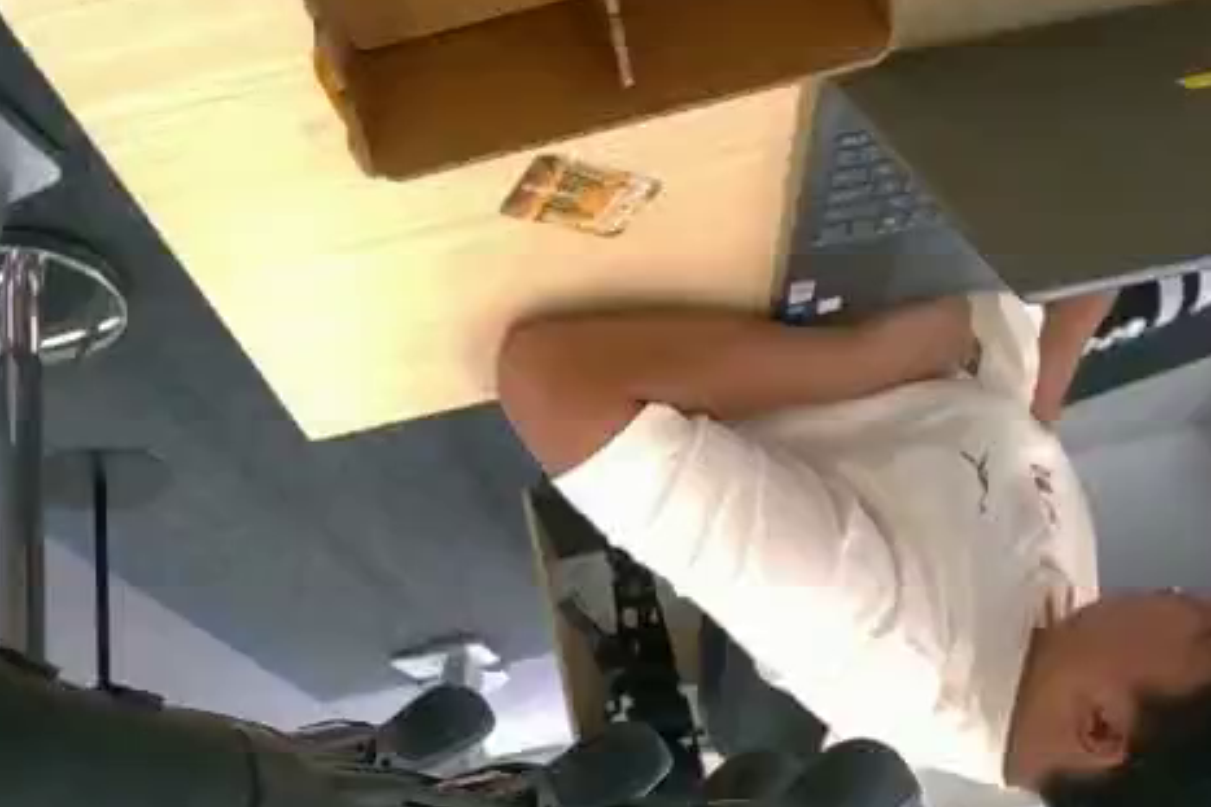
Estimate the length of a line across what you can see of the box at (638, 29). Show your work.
True size ~ 20.8 cm
Opposite edges: (317, 29), (890, 29)
Size in the image = 890 - 317 = 573 px
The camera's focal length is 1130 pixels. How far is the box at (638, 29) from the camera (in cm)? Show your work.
Distance from the camera = focal length * true size / size in the image = 1130 * 20.8 / 573 = 41.0 cm
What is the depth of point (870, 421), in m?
0.828
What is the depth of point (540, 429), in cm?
74.6
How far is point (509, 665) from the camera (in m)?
3.807
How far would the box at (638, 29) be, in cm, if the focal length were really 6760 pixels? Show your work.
Distance from the camera = focal length * true size / size in the image = 6760 * 20.8 / 573 = 245.4 cm
